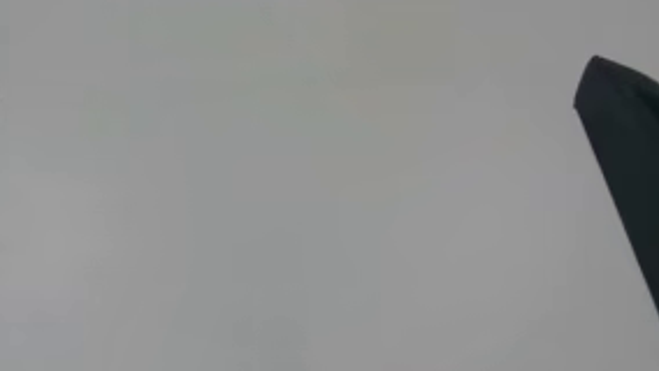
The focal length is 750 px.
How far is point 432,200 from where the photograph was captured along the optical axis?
290mm

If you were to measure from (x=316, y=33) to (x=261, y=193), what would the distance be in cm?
9.8

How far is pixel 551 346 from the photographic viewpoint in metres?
0.26

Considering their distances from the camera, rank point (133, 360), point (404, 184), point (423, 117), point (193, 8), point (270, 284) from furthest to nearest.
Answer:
point (193, 8), point (423, 117), point (404, 184), point (270, 284), point (133, 360)

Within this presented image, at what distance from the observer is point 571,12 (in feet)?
1.22

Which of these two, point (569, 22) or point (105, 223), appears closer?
point (105, 223)

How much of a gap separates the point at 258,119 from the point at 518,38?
13.2 cm

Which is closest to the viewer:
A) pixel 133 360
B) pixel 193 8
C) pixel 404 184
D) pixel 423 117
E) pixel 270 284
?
pixel 133 360

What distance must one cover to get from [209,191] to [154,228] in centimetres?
2.6

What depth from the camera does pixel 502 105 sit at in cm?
32.7

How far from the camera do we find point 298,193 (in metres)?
0.29

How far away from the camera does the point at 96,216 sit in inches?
10.60

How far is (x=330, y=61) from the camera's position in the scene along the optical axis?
335mm

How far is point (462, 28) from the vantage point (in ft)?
1.17

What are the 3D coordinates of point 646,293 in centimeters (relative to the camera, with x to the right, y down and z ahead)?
(10.5, 3.5, 27.4)

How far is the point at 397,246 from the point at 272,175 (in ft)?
0.18

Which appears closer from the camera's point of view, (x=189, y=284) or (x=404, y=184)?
(x=189, y=284)

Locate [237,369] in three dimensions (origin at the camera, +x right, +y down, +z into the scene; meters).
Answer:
(-0.029, 0.057, 0.240)

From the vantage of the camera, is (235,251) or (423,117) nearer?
(235,251)

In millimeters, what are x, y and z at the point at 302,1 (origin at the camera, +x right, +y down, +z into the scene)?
(-13, -90, 361)

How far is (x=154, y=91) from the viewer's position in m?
0.31

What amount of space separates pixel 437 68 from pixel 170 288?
0.16m

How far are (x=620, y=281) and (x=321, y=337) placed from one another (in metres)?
0.11
